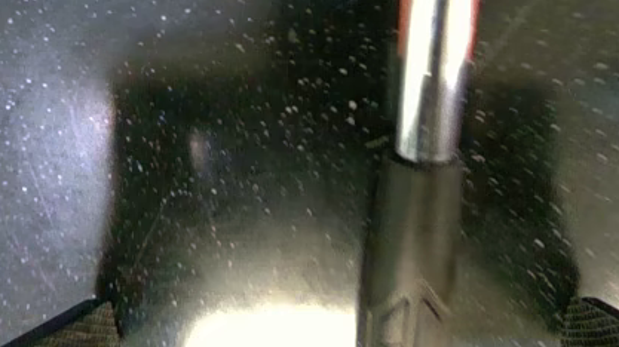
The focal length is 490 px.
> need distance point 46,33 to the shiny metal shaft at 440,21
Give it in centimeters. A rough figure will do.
7
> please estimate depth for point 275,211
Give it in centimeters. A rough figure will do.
9
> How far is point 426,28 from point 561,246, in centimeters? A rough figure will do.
5
